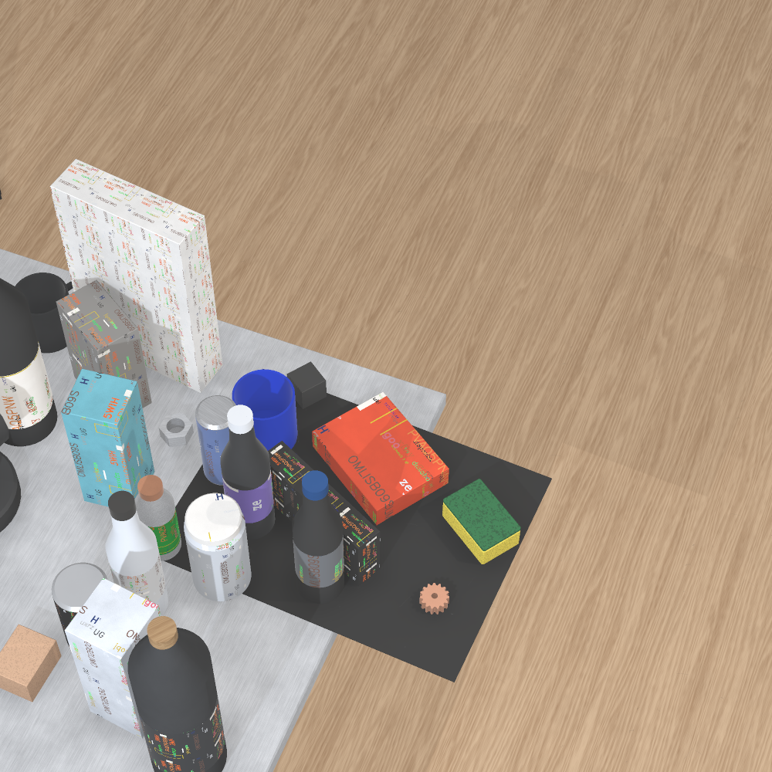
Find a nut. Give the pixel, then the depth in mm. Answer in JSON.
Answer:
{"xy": [174, 423], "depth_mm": 2203}

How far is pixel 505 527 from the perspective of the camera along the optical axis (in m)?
2.074

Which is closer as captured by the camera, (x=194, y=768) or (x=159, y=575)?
(x=194, y=768)

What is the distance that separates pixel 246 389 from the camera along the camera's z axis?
2.169m

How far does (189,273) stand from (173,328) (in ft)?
0.397

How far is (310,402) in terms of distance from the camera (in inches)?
87.67

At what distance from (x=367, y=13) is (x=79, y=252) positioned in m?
1.703

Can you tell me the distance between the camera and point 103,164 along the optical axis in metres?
3.391

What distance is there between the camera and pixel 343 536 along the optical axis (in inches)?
79.12

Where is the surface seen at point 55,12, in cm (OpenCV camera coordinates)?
(-73.1, -82.5, 366.5)

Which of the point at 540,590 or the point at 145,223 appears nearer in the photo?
the point at 145,223

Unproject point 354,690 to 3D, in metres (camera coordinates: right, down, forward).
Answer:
(-0.051, 0.496, 2.698)

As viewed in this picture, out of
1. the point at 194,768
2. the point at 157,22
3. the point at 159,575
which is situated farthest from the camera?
the point at 157,22

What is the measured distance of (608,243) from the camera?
3272 mm

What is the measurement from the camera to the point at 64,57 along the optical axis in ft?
11.744

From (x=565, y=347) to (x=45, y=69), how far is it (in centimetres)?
130.4

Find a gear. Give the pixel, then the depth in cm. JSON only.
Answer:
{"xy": [434, 598], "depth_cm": 205.8}

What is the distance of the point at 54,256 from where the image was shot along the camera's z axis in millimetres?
3244

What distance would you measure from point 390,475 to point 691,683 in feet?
2.792
